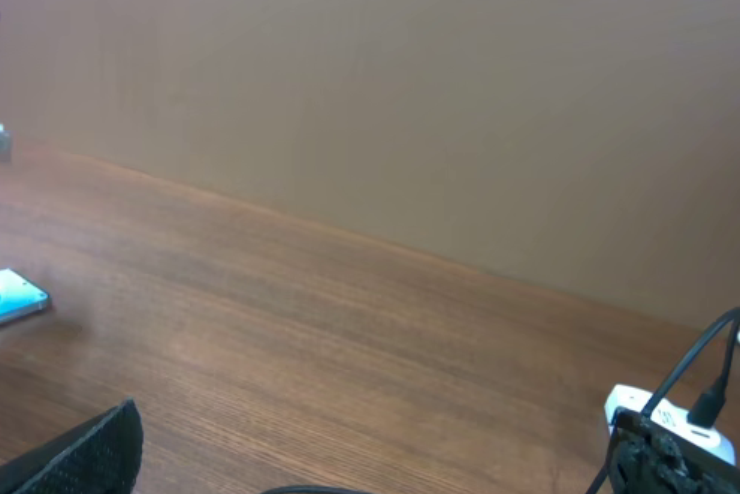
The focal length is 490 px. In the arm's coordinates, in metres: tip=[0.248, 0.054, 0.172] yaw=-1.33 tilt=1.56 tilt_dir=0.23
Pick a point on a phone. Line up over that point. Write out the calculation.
Phone: at (0, 295)
Where the gripper would land: below the picture
Offset right in the picture ≈ -0.270 m
Offset up in the picture ≈ 0.259 m
Picture right, in the arm's axes = (cos(yaw), sin(yaw)) = (cos(-1.33), sin(-1.33)) = (0.238, -0.971)
Picture up, in the arm's axes = (-sin(yaw), cos(yaw)) = (0.971, 0.238)
Move = offset right × picture right + offset up × picture up = -0.270 × (0.238, -0.971) + 0.259 × (0.971, 0.238) = (0.187, 0.324) m
New position = tip + move = (0.248, 0.054) + (0.187, 0.324) = (0.435, 0.378) m
Distance to move = √(0.187² + 0.324²) = 0.374 m
Lined up to begin with (within 0.02 m)? 0.374 ≥ 0.02, so no
